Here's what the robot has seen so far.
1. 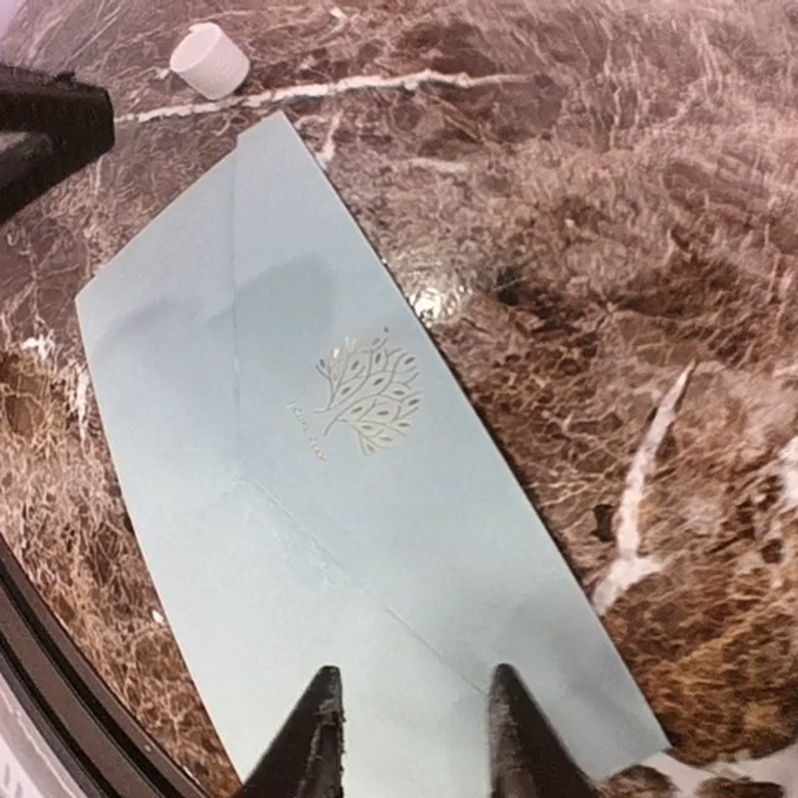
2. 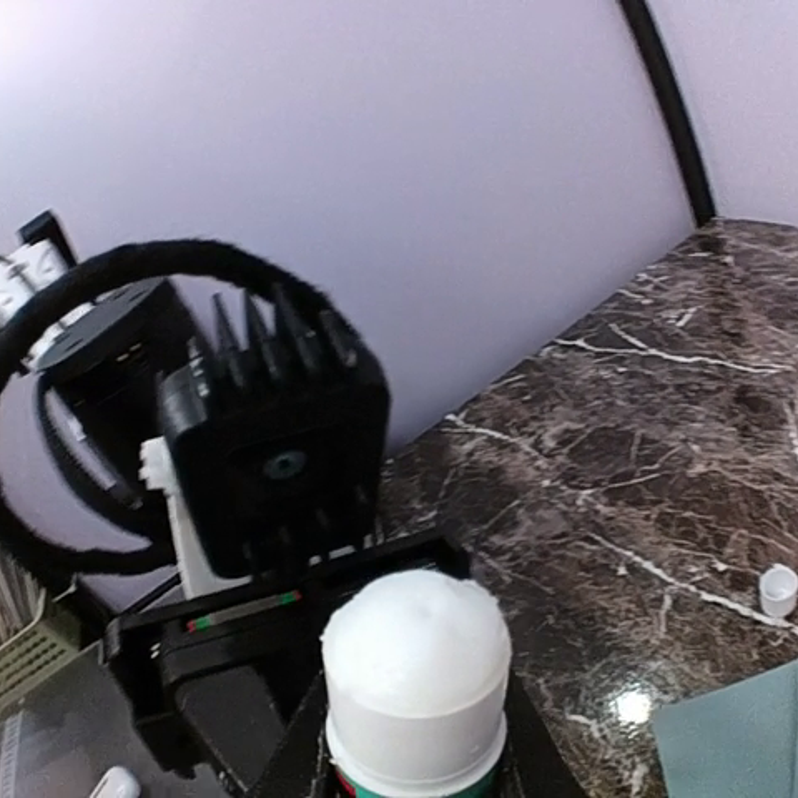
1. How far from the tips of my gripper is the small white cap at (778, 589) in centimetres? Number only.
29.2
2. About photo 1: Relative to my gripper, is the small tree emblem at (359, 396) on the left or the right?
left
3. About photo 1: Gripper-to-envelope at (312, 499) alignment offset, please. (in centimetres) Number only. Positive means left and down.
[2.6, -0.2]
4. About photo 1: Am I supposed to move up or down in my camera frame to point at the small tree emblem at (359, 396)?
up
